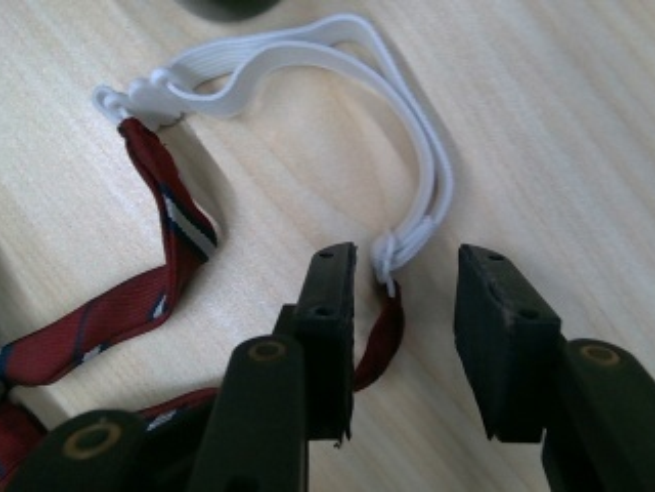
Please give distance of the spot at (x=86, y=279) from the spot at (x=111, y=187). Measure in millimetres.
26
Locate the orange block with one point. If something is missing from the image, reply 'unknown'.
unknown
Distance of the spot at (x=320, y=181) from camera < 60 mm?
No.
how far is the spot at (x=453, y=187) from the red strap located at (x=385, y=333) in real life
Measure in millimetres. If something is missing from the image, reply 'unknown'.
41
